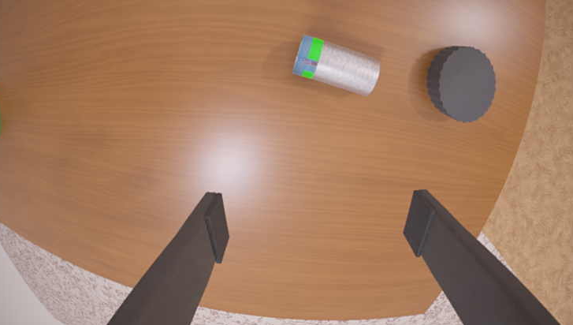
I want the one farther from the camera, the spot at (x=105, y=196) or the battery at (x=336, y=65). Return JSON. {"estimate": "spot at (x=105, y=196)"}
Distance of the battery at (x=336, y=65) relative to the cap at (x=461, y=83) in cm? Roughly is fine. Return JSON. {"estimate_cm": 9}
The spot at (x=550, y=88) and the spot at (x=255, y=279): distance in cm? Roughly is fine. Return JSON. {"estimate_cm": 66}
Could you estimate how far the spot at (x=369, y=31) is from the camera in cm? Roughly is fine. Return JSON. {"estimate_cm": 15}
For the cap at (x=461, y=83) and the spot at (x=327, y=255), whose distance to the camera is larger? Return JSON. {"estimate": "spot at (x=327, y=255)"}
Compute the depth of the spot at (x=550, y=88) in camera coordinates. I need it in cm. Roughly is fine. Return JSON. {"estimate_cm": 29}
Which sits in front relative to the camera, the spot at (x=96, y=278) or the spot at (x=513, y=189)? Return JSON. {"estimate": "spot at (x=513, y=189)"}
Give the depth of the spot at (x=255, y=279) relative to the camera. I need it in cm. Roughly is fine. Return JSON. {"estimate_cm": 25}
